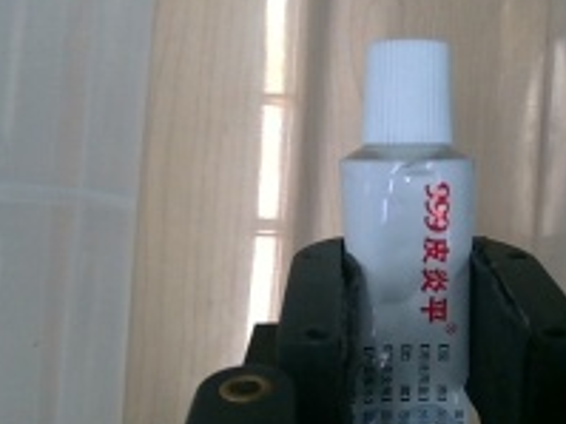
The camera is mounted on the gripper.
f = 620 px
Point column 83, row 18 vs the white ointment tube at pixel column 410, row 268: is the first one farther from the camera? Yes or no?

yes

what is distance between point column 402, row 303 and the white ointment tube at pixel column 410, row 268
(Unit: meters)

0.005 metres

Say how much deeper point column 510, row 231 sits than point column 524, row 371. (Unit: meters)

0.161 metres

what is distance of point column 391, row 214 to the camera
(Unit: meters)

0.093 metres

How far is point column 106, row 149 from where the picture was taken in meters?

0.263 metres

